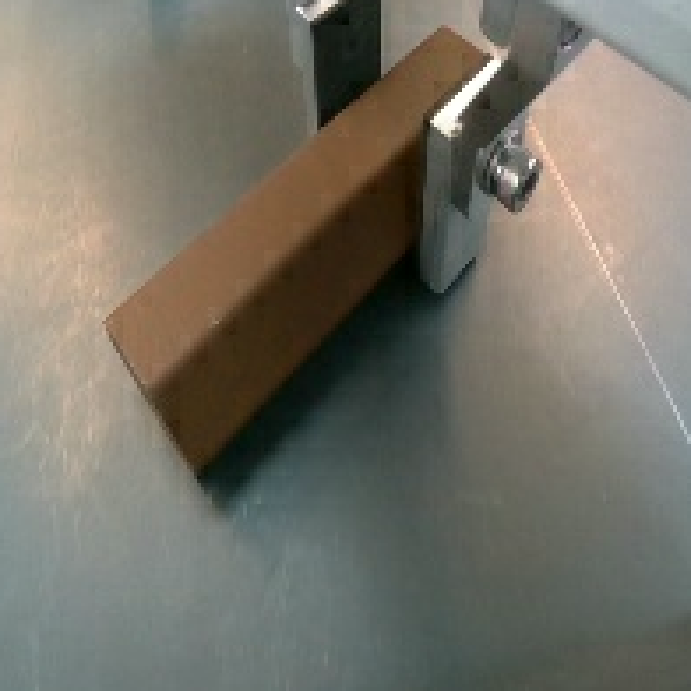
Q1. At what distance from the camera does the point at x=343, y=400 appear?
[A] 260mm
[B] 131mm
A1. B

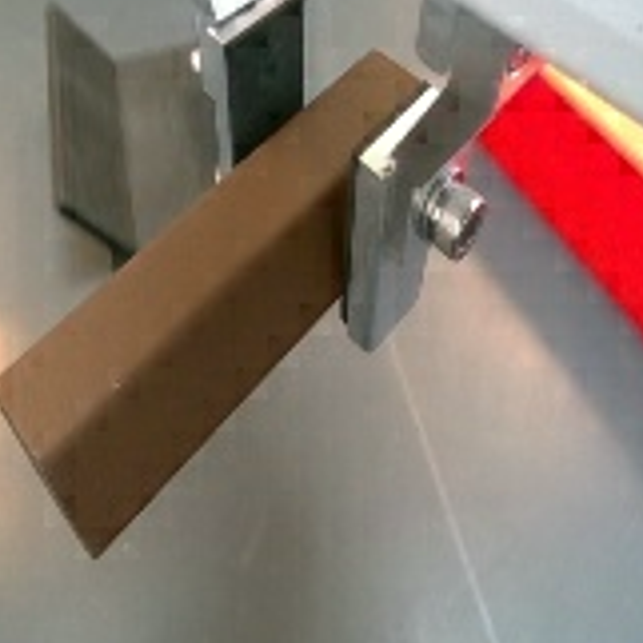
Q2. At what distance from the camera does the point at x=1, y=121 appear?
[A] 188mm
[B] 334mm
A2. B

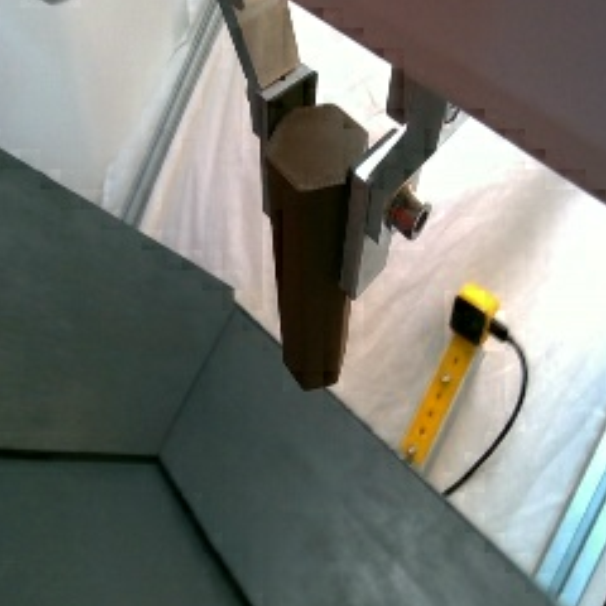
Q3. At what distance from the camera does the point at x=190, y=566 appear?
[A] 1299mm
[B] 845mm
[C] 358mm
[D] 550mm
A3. C

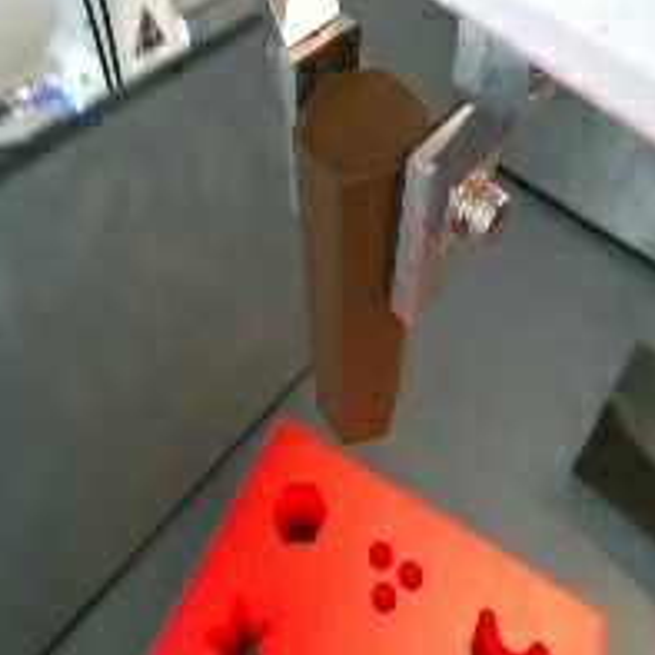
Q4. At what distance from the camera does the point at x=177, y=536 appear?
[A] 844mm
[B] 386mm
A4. B

